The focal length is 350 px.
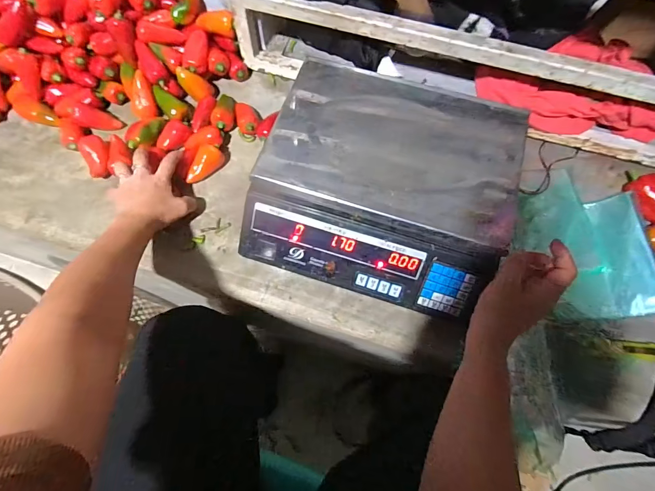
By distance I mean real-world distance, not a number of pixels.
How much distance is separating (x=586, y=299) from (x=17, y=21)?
937mm

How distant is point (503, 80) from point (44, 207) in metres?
0.74

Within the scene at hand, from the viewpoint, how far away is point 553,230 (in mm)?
531

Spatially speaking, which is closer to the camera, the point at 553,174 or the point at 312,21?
the point at 312,21

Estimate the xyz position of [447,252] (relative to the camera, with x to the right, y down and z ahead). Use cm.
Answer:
(14.8, 0.9, 43.3)

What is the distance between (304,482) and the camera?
44.9 cm

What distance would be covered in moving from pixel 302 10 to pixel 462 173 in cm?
33.7

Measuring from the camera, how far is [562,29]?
0.52 m

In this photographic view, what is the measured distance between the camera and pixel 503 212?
430 millimetres

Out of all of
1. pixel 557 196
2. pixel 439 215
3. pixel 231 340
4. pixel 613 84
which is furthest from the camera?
pixel 231 340

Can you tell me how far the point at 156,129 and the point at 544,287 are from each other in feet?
1.96

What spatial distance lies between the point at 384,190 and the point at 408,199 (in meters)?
0.03

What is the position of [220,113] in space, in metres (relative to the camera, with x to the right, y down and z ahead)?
(-0.178, -0.220, 0.585)

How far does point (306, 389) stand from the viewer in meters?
0.84

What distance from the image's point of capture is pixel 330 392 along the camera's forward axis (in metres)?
0.83

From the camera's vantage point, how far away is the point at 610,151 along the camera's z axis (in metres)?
0.57

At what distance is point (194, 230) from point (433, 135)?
371mm

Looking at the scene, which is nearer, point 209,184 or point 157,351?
point 157,351

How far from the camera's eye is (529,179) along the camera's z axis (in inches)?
22.49

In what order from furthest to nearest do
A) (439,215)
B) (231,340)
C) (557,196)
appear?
(231,340)
(557,196)
(439,215)

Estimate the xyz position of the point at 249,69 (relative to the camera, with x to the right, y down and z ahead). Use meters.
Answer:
(-0.145, -0.328, 0.658)

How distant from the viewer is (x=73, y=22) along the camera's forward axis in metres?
0.56
